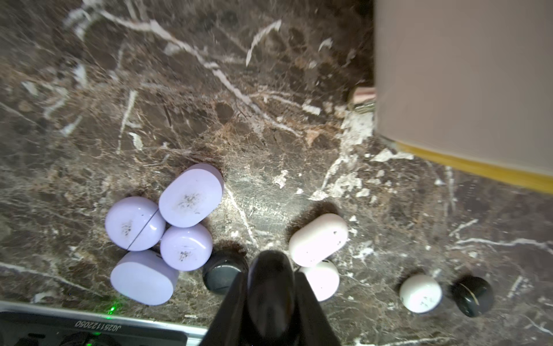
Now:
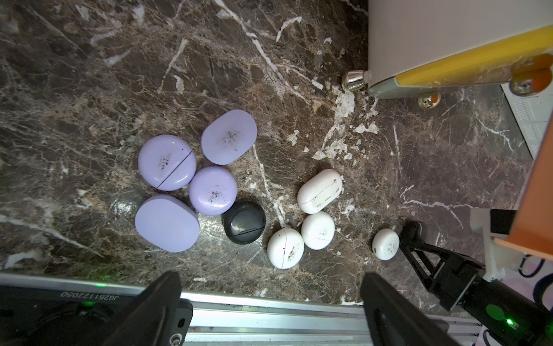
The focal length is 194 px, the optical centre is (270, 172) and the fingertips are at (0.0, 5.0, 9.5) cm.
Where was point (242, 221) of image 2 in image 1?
[218, 278]
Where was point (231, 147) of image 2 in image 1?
[191, 211]
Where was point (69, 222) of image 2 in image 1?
[69, 271]
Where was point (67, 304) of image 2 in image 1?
[78, 334]
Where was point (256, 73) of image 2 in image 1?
[224, 111]
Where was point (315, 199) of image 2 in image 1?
[308, 254]
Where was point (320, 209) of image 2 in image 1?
[318, 262]
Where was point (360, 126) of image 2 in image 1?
[382, 152]
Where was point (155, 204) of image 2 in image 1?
[125, 267]
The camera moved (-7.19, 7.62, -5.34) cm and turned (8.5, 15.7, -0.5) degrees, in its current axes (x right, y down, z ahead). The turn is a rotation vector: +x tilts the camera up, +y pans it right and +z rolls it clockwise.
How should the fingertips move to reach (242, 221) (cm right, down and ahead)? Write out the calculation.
Same point in image 1: (218, 278)
Lens distortion: small
With the camera's turn undone = (218, 278) rotated by (-8.5, -15.7, 0.5) degrees = (143, 336)
Parallax in y = 336 − 221 = 115 px
Pixels from centre = 336 − 172 = 164 px
Depth = (focal length × move down − pixels from centre × move ahead) ÷ parallax = (194 × 7.62 − 164 × (-5.34)) ÷ 115 = (1478.28 − (-875.76)) ÷ 115 = 2354.04 ÷ 115 = 20.5 cm
Right of the camera ≈ -2.9 cm
Down from the camera ≈ 4.9 cm
From the fingertips = (right, down, depth) − fingertips = (-2.9, 4.9, 20.5) − (0.0, 5.0, 9.5) = (-2.9, -0.1, 11.0) cm
Between the fingers? no
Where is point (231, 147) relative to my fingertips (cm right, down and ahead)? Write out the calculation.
Same point in image 1: (191, 211)
Lens distortion: small
With the camera's turn undone = (191, 211) rotated by (-8.5, -15.7, 0.5) degrees = (112, 251)
Parallax in x = 112 − 231 = -119 px
Pixels from centre = 112 − 270 = -158 px
Depth = (focal length × move right − pixels from centre × move ahead) ÷ parallax = (194 × (-7.19) − (-158) × (-5.34)) ÷ (-119) = (-1394.86 − 843.72) ÷ (-119) = -2238.58 ÷ (-119) = 18.8 cm
Right of the camera = (x − centre x) × depth ÷ focal length = (231 − 270) × 18.8 ÷ 194 = -3.8 cm
Down from the camera = (y − centre y) × depth ÷ focal length = (147 − 172) × 18.8 ÷ 194 = -2.4 cm
From the fingertips = (right, down, depth) − fingertips = (-3.8, -2.4, 18.8) − (0.0, 5.0, 9.5) = (-3.8, -7.4, 9.3) cm
Between the fingers? no
